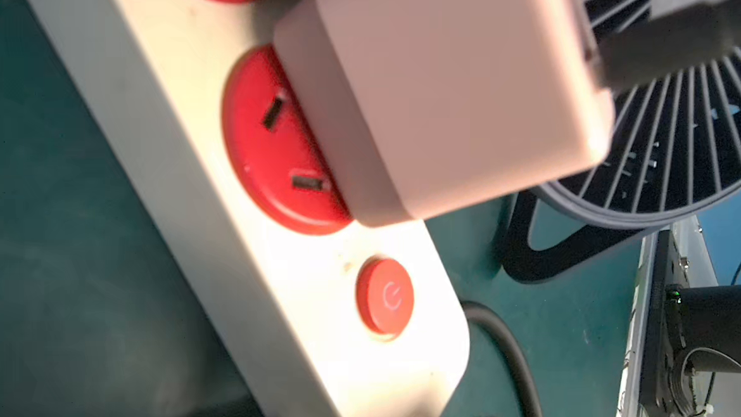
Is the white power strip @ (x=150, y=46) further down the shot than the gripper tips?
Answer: no
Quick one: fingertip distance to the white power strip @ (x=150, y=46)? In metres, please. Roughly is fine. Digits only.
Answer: 0.08
